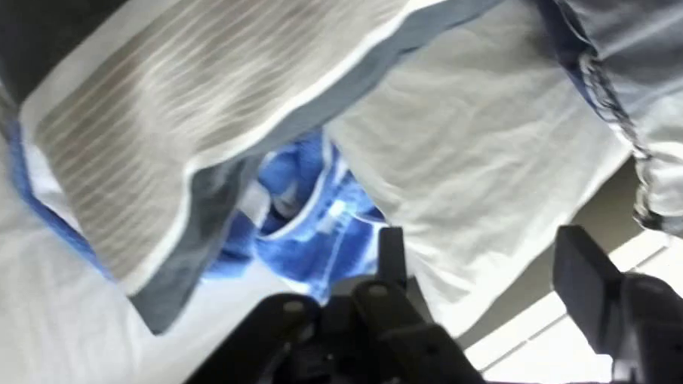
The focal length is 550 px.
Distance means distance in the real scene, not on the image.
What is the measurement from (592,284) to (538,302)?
2.846 feet

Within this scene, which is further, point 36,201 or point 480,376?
point 36,201

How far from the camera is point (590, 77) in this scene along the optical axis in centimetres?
46.8

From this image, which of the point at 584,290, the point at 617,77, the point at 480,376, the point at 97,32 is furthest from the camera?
the point at 617,77

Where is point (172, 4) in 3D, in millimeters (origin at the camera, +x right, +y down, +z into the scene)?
(-67, -75, 227)

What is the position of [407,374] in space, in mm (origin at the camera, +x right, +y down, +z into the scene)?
(11, 30, 90)

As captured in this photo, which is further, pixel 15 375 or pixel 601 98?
pixel 15 375

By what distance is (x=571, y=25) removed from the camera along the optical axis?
457mm

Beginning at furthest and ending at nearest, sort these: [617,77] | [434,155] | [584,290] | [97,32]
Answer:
1. [434,155]
2. [617,77]
3. [97,32]
4. [584,290]

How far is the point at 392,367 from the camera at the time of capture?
97 mm

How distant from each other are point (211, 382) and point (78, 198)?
0.187m

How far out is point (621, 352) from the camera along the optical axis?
11.9cm

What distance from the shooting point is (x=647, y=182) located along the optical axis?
53.2cm

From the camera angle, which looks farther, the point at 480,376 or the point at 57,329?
the point at 57,329

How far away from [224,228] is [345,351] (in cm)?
23.5

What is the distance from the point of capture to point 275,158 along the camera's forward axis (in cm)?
57.4

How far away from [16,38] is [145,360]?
0.492m

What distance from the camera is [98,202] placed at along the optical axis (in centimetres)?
25.7

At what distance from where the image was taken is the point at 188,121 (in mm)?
251

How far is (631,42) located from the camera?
43.1 cm

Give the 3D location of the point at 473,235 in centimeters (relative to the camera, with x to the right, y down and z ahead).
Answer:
(14.3, 4.6, 58.7)

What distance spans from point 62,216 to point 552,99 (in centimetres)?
49.8

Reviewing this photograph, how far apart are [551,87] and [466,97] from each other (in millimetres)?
110
